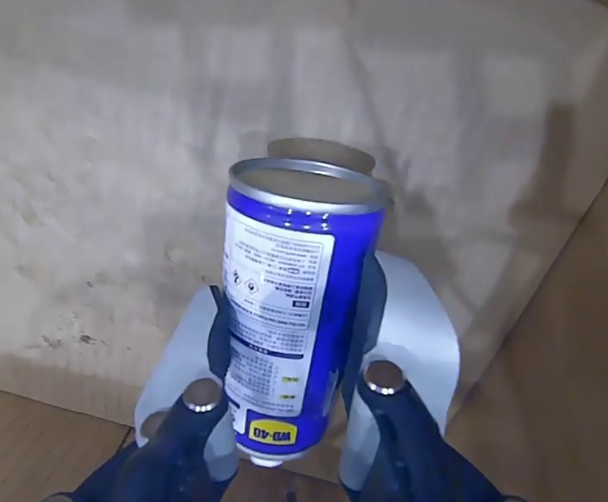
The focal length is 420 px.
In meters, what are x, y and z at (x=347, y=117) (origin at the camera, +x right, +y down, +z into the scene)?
(0.014, -0.044, 0.141)

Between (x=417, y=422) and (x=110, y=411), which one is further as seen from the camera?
(x=110, y=411)

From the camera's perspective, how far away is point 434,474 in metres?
0.069

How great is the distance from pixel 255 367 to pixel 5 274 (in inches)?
5.18

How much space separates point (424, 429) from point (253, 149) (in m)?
0.107

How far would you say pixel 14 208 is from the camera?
165 millimetres

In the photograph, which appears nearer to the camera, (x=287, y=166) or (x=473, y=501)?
(x=473, y=501)

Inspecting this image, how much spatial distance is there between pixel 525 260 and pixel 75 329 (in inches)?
7.67

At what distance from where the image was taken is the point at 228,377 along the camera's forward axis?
123mm

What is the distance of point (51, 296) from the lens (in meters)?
0.180

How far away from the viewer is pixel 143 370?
194 millimetres

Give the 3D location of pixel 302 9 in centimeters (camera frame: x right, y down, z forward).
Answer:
(-0.1, -7.4, 12.9)

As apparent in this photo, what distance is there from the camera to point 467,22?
0.127m

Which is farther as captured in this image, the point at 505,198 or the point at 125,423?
the point at 125,423

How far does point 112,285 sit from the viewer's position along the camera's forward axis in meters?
0.176

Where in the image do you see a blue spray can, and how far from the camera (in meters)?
(283, 243), 0.107 meters

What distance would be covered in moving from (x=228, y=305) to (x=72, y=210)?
0.293 ft

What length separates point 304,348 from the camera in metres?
0.117
